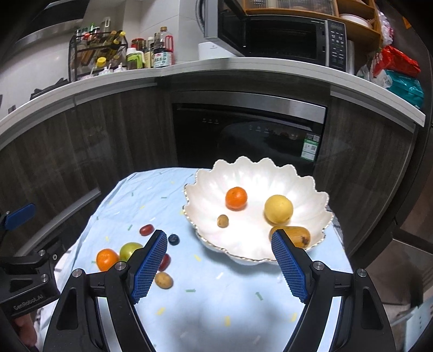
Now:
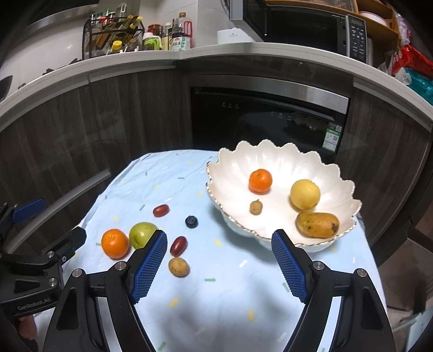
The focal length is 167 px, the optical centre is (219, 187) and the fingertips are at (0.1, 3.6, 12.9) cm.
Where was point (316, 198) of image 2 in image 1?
[288, 213]
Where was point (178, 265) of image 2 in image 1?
[162, 279]
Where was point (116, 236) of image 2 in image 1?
[108, 255]
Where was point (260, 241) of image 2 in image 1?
[230, 257]
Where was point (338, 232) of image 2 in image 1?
[309, 245]
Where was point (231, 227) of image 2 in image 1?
[205, 245]
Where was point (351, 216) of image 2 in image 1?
[322, 228]
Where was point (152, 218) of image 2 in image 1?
[139, 238]
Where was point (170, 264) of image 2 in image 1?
[156, 278]
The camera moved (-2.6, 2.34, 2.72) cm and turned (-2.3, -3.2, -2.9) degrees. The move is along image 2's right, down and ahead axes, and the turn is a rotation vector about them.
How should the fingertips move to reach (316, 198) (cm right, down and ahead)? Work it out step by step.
Match in image 1: (288, 213)
Lens distortion: too large to triangulate
Depth by eye: about 25.1 cm
Right of the camera: about 16.6 cm
Down from the camera: about 2.0 cm
Offset = (right, down, depth) - fingertips = (16.6, 2.0, 25.1) - (0.1, 3.6, 12.9) = (16.5, -1.6, 12.2) cm
Is that point where the fingertips would close? no
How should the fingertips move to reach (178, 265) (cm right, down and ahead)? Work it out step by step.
Match in image 1: (162, 279)
Lens distortion: too large to triangulate
Depth by eye: about 19.1 cm
Right of the camera: about -5.2 cm
Down from the camera: about 9.9 cm
Offset = (right, down, depth) - fingertips = (-5.2, 9.9, 19.1) - (0.1, 3.6, 12.9) = (-5.3, 6.3, 6.2) cm
Is that point where the fingertips would close? no
